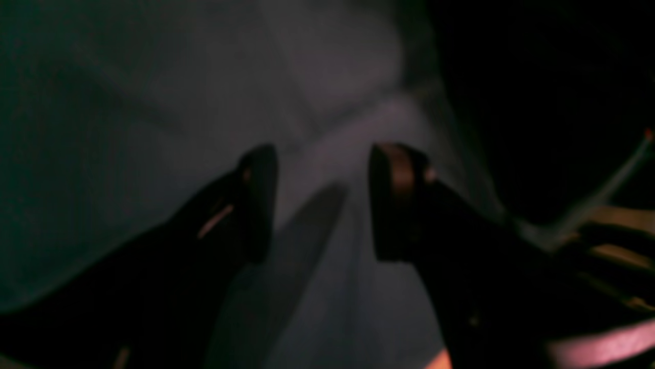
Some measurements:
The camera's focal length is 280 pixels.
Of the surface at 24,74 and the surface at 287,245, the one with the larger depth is the surface at 287,245.
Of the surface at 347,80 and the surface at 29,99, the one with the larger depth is the surface at 347,80.
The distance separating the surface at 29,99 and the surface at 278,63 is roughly 3.2 inches.
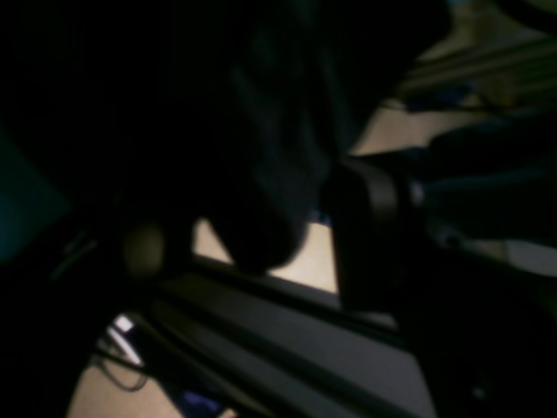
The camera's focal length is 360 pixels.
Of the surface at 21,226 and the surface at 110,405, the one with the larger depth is the surface at 110,405.
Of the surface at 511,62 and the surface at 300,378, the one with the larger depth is the surface at 511,62.
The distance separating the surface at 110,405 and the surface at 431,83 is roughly 41.1 inches.
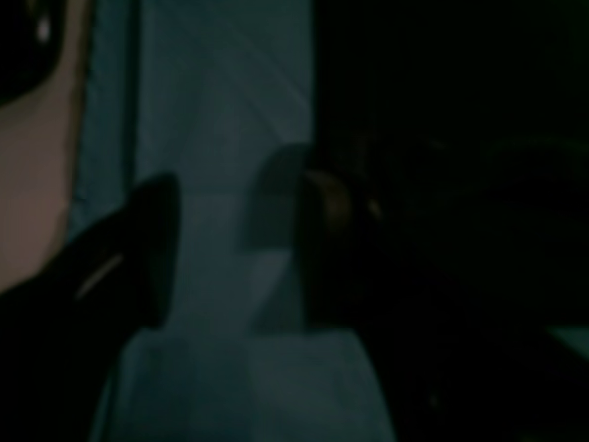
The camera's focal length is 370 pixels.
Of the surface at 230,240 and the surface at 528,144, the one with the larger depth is the surface at 528,144.
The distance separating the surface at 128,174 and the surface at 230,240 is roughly 2.5 inches.
